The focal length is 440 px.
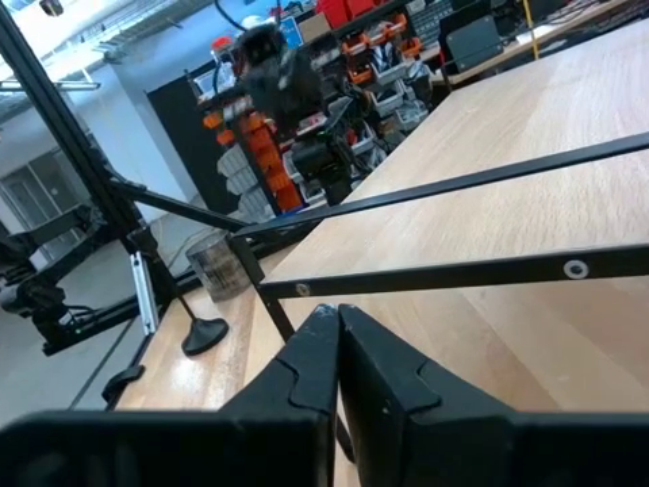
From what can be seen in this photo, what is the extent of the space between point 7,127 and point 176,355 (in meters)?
4.653

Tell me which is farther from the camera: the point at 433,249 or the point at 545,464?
the point at 433,249

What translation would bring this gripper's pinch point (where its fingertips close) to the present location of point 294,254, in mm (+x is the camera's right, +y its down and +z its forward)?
(-24, -11, 191)

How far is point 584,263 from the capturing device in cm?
16.4

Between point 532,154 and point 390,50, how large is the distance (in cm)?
206.1

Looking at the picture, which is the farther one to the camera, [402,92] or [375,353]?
[402,92]

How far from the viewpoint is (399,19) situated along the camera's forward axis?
211.2cm

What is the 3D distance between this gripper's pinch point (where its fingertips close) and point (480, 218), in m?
0.146

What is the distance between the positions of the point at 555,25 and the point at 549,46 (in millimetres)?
190

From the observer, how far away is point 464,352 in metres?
0.365

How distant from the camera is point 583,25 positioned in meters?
2.056

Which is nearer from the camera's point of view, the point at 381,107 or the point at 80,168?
the point at 80,168

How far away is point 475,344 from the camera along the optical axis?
0.369 m

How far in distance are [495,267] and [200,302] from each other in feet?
2.144

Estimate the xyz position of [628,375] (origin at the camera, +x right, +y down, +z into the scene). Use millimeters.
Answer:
(191, 83, 286)

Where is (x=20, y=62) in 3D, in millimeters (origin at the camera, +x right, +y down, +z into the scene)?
(-493, -293, 665)

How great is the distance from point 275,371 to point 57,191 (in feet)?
16.490

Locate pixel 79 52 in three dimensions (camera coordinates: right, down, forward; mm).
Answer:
(-2455, -1915, 4152)

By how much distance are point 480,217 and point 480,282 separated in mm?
53

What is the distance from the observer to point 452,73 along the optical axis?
2.164 meters

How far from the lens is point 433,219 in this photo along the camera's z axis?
255 millimetres

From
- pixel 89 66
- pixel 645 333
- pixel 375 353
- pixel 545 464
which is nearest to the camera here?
pixel 545 464

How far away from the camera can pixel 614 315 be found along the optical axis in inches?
13.13

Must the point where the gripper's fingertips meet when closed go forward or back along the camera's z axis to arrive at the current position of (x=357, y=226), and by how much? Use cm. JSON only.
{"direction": "forward", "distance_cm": 19.2}

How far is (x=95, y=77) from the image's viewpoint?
13.959 feet

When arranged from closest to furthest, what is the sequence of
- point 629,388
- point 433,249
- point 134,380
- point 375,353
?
point 375,353
point 433,249
point 629,388
point 134,380

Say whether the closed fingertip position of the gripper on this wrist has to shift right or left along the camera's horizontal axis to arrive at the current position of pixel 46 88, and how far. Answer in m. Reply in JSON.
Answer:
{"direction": "left", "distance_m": 0.467}
